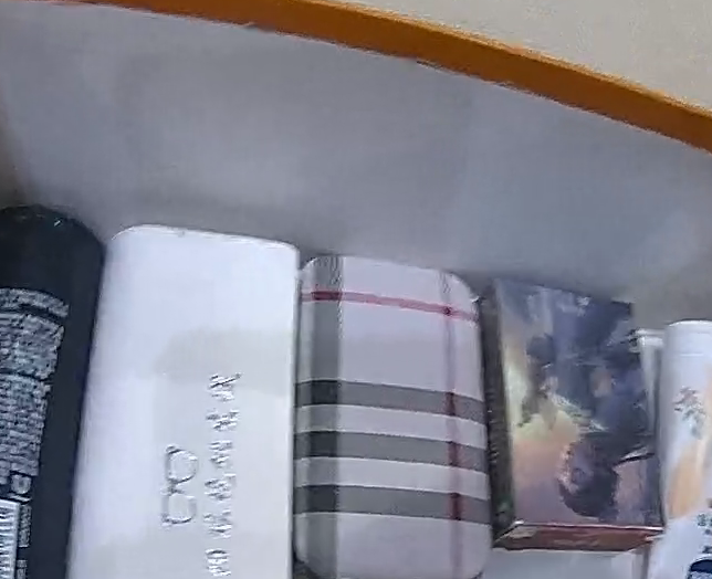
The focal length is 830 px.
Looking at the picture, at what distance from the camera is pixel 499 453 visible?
25.2cm

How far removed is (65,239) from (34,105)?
0.047 metres

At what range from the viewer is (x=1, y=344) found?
0.212 meters

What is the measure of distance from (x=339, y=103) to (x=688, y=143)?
9.8cm

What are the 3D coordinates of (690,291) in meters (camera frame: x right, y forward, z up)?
(0.121, 0.287, 0.002)

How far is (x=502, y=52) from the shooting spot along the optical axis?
0.648 feet

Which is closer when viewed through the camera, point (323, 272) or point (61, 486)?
point (61, 486)

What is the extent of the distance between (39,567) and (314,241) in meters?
0.129

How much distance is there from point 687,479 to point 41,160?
0.234m

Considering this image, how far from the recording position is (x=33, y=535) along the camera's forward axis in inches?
7.50

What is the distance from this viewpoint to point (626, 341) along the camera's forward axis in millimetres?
283

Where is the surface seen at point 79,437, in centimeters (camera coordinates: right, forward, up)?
(-7.7, 21.7, -3.8)

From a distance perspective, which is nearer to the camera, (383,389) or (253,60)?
(253,60)

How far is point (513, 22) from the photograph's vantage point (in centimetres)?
31.4

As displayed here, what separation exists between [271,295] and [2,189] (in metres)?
0.088

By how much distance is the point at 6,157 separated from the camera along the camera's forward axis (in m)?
0.221

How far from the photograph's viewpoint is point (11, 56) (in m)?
0.190

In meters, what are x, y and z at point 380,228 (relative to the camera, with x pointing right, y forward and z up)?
(0.007, 0.257, 0.019)

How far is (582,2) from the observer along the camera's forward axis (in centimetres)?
33.3

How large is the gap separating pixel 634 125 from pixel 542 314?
82mm

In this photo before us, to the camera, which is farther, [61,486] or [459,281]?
[459,281]
